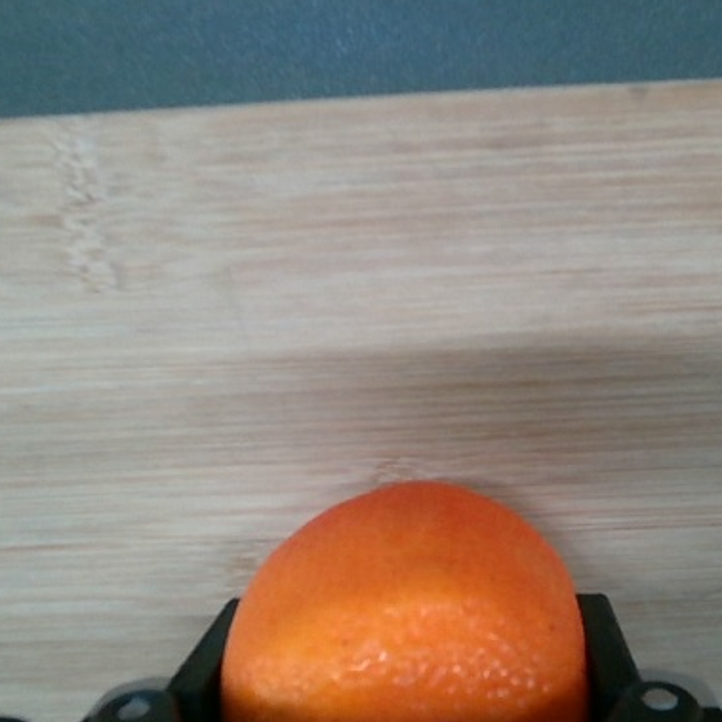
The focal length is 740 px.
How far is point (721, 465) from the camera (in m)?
0.158
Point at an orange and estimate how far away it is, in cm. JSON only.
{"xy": [404, 686], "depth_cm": 11.1}
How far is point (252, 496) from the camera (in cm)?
16.3
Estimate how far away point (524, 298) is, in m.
0.151
